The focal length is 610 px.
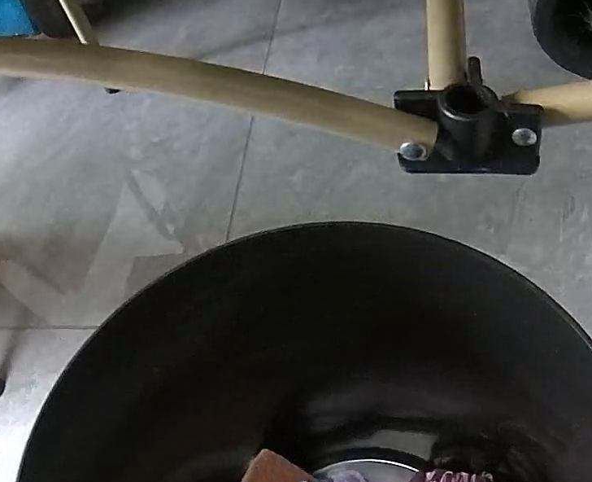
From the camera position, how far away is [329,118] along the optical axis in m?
0.19

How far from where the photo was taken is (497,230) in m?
0.54

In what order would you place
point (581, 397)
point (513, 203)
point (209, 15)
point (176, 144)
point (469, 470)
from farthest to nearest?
point (209, 15) → point (176, 144) → point (513, 203) → point (469, 470) → point (581, 397)

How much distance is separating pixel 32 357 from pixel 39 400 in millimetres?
49

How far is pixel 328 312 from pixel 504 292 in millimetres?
83

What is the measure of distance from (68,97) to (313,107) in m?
0.69

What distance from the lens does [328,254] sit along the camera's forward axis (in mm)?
234

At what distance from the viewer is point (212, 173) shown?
0.64 m

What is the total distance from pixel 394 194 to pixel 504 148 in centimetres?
38.9

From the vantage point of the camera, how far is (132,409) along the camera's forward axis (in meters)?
0.24

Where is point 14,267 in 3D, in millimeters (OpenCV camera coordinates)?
(-310, 17, 620)

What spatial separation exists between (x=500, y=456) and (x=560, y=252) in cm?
28.1

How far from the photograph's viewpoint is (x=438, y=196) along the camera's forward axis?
0.57 m

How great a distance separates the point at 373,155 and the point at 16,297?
400 millimetres

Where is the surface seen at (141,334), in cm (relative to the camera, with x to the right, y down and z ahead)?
(-6.0, 3.5, 22.8)

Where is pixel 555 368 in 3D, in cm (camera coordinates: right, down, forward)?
(9.8, 4.4, 21.0)

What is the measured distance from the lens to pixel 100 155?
2.280ft

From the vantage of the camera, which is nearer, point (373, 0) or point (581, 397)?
point (581, 397)

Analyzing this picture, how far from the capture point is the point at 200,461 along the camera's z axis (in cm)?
30.6

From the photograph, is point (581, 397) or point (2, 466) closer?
point (581, 397)

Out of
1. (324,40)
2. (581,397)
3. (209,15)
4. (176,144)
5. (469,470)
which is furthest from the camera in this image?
(209,15)

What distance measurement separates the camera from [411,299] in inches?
9.79
